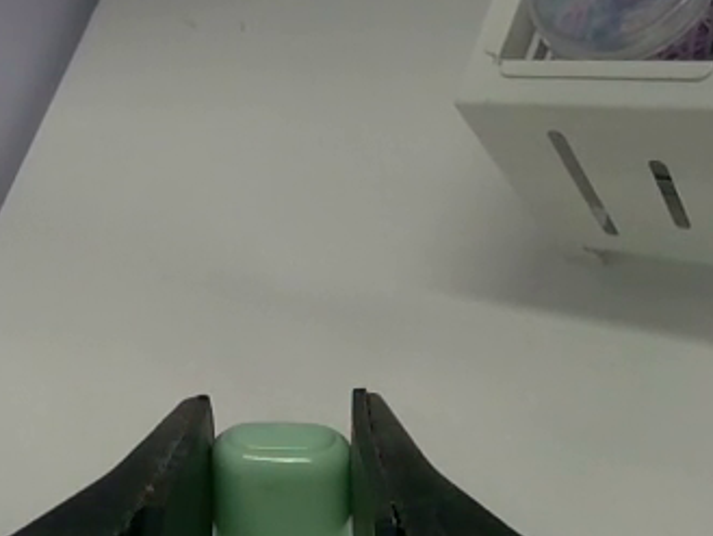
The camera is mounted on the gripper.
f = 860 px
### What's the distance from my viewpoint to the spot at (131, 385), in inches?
19.9 in

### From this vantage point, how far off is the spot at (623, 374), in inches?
14.2 in

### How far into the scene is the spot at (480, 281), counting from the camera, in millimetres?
416 mm

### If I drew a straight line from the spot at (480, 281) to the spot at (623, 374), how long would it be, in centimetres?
8.4 cm

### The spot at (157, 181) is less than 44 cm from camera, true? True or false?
False

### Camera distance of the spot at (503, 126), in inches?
11.9 in

